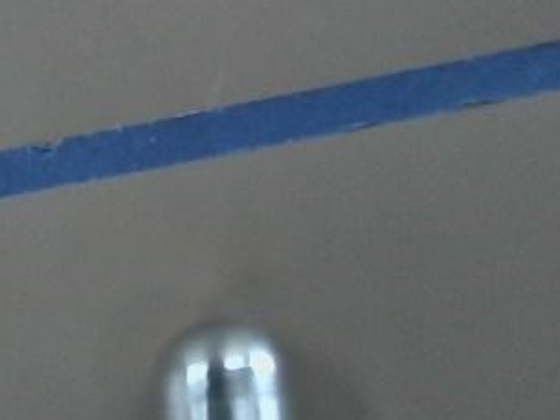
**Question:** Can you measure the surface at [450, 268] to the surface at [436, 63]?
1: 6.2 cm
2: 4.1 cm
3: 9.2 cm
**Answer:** 2

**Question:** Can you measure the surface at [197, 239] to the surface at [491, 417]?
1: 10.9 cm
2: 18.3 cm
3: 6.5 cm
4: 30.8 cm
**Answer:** 3

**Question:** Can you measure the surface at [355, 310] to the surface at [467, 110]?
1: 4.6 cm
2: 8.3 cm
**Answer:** 1

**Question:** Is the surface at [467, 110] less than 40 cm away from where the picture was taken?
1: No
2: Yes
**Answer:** 2

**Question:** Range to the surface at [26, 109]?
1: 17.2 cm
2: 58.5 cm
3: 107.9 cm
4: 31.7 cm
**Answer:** 1

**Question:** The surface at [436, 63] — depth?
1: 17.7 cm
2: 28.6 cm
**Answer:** 1

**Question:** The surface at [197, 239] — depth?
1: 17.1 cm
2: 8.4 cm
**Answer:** 1

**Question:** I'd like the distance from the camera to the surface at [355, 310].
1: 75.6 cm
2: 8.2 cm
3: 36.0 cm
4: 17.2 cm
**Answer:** 4

